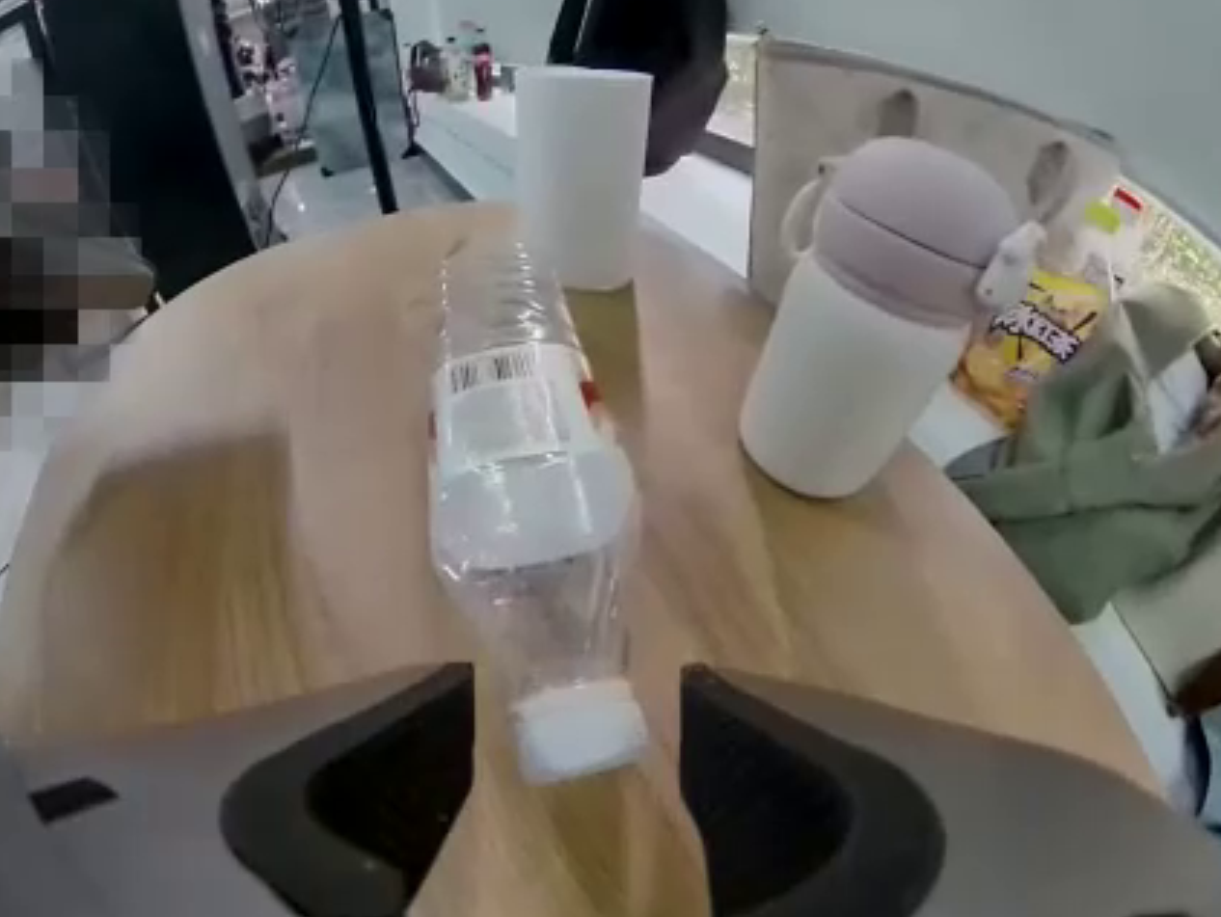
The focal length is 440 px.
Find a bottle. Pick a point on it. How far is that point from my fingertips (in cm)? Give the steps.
Where the fingertips would meet: at (546, 665), depth ≈ 10.7 cm
Bottle: at (536, 510), depth ≈ 10.5 cm
Ahead = object depth − fingertip depth = 10.5 − 10.7 = -0.2 cm
Right of the fingertips ≈ -0.2 cm
Down from the fingertips ≈ -4.1 cm
Total distance = √(ahead² + right² + down²) = √((-0.2)² + (-0.2)² + (-4.1)²) = 4.1 cm
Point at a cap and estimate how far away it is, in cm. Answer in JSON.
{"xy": [580, 727], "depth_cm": 8.5}
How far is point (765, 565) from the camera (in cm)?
15.9
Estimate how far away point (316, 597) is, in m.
0.147
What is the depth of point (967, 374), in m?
0.296
